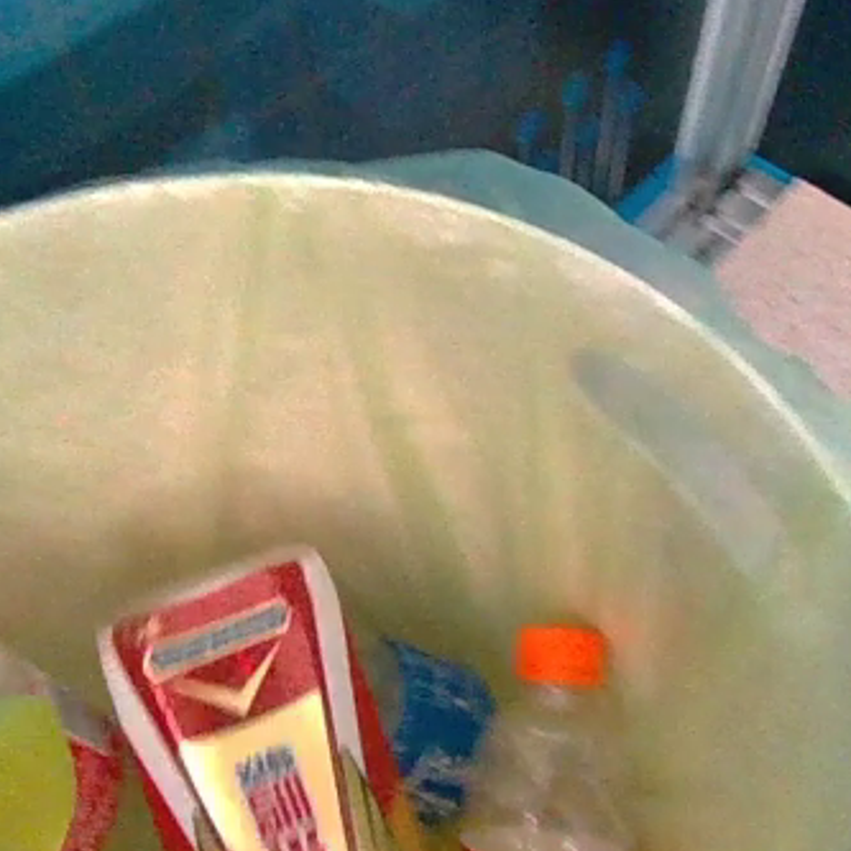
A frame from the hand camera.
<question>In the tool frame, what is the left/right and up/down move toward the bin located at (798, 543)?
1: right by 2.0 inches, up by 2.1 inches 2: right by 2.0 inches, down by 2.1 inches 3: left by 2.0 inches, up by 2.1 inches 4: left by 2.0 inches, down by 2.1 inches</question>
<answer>2</answer>
